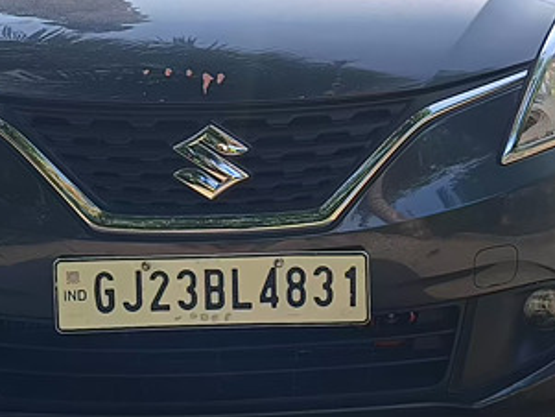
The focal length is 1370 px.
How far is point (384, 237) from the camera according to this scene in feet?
7.17

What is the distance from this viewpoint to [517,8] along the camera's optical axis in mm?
2467

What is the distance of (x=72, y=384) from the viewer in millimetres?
2323

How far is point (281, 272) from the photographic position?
2.20 m

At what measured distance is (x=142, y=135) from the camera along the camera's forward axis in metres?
2.24

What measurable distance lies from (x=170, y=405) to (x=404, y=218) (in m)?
0.50

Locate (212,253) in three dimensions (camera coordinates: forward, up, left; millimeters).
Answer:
(2193, -72, 103)

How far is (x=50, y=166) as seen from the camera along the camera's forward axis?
2226 mm

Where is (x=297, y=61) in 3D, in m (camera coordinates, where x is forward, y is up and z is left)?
(2.30, 0.25, -0.03)

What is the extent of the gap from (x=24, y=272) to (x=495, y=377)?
80cm

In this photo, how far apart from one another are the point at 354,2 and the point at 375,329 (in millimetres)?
614

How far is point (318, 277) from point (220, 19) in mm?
529

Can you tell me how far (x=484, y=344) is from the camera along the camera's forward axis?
7.52 feet

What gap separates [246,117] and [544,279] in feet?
1.86

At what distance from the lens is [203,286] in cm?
220

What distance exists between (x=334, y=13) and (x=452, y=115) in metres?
0.33

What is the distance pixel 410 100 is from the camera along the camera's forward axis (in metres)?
2.25

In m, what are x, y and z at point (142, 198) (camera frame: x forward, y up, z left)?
(2.22, 0.02, 0.22)
